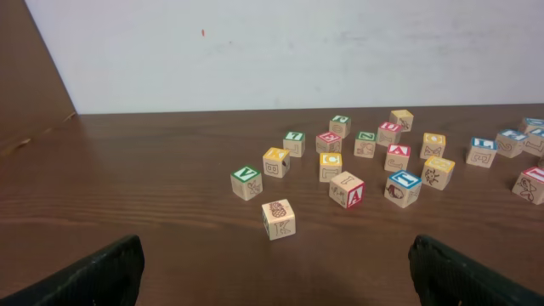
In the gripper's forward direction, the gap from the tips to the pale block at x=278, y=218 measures 16.1 cm.
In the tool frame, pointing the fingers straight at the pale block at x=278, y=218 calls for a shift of 0.5 cm right and 11.8 cm down.
